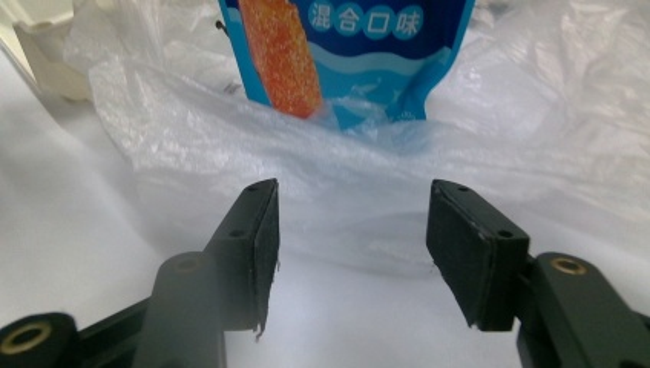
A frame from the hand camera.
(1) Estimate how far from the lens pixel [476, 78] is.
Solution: Roughly 28.7 cm.
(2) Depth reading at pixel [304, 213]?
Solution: Roughly 21.0 cm.
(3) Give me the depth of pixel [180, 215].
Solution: Roughly 21.8 cm.
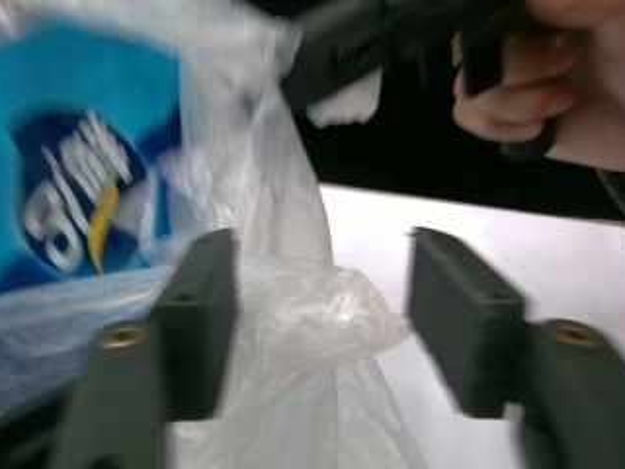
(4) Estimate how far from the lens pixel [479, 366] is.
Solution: Roughly 7.2 cm.
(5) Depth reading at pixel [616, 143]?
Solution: Roughly 20.4 cm.
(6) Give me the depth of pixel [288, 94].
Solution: Roughly 14.6 cm.
